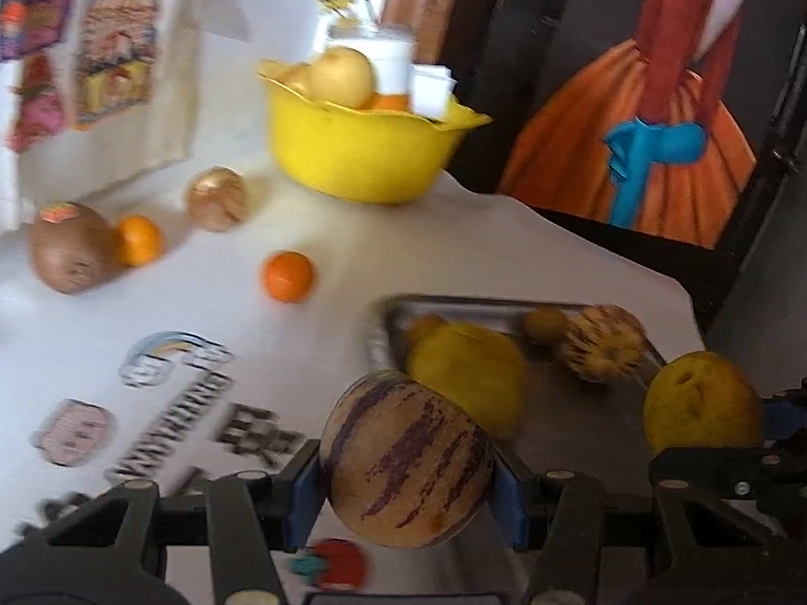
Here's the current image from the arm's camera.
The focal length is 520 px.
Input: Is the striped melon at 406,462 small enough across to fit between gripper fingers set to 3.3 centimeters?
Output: No.
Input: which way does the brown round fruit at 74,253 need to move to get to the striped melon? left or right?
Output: Right.
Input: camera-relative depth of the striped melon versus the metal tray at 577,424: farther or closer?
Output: Closer.
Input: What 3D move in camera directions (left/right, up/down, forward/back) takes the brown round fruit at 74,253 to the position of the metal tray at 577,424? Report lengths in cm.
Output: Right 28.1 centimeters; down 9.6 centimeters; forward 4.0 centimeters.
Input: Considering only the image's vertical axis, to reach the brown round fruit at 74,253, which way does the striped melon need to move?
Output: Up.
